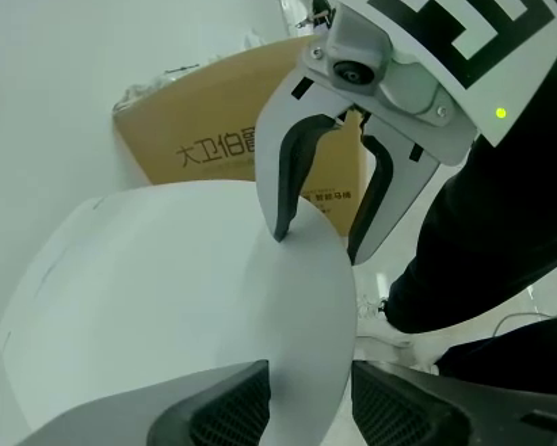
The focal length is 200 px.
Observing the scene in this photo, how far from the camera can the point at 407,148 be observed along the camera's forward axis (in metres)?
0.101

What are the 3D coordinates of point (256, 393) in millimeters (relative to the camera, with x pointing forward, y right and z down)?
(68, -12, 70)

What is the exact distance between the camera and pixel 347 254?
0.478ft

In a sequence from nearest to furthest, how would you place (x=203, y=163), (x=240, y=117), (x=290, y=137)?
(x=290, y=137), (x=240, y=117), (x=203, y=163)

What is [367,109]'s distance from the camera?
0.099 m

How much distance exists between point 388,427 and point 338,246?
123 millimetres

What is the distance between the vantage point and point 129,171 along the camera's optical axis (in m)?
0.715

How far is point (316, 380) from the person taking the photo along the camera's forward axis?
3.27 inches

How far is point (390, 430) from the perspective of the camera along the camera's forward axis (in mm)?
42

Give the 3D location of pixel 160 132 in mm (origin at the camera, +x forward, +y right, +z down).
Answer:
(642, -391, -308)

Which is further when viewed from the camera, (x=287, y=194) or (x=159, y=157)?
(x=159, y=157)

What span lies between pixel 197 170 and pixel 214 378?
739mm

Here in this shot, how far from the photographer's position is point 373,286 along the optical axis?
60.1 cm

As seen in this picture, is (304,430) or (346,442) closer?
(304,430)

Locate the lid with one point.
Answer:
[147,296]

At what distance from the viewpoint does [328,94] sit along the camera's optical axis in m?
0.106

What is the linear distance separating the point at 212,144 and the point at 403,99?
63.7 centimetres

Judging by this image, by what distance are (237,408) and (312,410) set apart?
0.144 feet
